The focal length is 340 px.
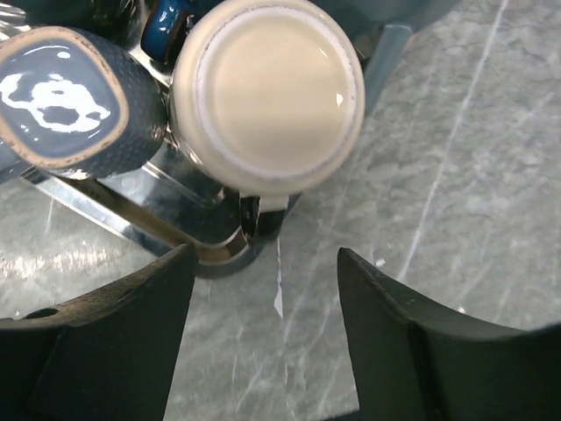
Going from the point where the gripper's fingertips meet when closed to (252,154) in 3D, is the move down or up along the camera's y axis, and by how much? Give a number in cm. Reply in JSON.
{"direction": "up", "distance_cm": 4.1}

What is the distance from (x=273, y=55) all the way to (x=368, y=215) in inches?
6.33

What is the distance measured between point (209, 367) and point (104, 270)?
102 millimetres

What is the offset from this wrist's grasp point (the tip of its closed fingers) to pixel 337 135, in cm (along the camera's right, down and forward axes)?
(3.1, -5.1, 0.0)

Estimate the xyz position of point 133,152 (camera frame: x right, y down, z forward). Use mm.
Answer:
(-61, -25, 143)

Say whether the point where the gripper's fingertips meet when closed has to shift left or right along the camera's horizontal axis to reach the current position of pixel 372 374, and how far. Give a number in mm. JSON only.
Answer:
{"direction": "right", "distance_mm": 31}

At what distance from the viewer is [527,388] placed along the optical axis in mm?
40

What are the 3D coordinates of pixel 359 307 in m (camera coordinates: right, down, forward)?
(0.025, 0.030, 0.107)

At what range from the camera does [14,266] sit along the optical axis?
7.82 inches

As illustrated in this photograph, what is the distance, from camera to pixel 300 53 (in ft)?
0.452

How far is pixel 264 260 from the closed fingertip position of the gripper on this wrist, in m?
0.098

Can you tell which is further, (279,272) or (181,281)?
(279,272)

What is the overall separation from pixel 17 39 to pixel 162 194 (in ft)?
0.381

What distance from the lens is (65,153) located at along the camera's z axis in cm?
11.7

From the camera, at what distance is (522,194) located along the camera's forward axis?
30.9 cm

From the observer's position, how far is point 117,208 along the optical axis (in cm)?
20.4

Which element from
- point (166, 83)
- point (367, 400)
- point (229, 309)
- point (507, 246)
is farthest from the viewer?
point (507, 246)

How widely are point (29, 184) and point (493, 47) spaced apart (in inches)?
13.41

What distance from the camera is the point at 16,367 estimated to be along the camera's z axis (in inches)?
2.09

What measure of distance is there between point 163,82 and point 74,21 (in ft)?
0.190

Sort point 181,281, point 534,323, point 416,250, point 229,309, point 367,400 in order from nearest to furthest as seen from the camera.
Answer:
point 367,400, point 181,281, point 229,309, point 416,250, point 534,323

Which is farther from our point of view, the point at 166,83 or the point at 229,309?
the point at 229,309

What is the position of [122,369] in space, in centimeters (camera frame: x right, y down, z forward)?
(-3.8, 3.8, 8.3)

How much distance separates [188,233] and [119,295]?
136 millimetres

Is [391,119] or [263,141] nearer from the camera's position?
[263,141]

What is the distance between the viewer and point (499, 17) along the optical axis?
0.870 ft

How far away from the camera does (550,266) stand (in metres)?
0.339
